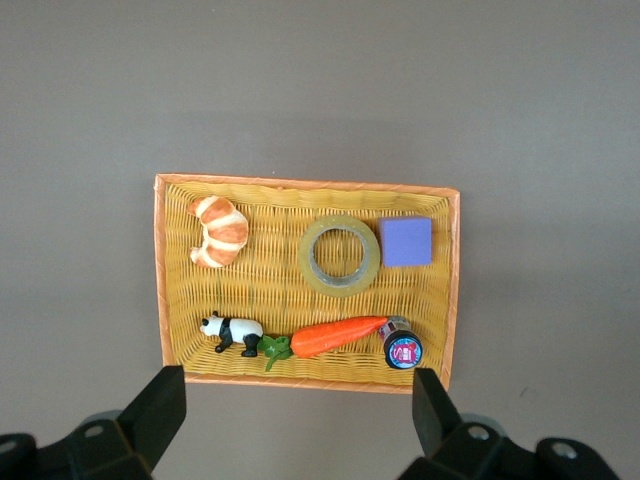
Prompt: What distance is pixel x=291, y=71 from the camera at? Roughly is fine. Write numbers in words.
Response: five hundred thirty-seven millimetres

Prompt: What distance is pixel x=442, y=236 from the camera at? Roughly is fine. Write numbers in words.
Response: five hundred seventeen millimetres

Prompt: What distance is pixel x=582, y=165 from the camera at? Roughly is fine. Write numbers in words.
Response: five hundred fifty-two millimetres

Prompt: What distance is pixel x=602, y=129 from the camera at? Roughly is fine. Write numbers in words.
Response: five hundred forty-five millimetres

Prompt: What distance is pixel x=152, y=293 from the camera at? Roughly is fine. Write numbers in words.
Response: five hundred eighty millimetres

Prompt: What distance is pixel x=133, y=95 from the camera at? Roughly is fine. Write numbers in words.
Response: five hundred forty-one millimetres

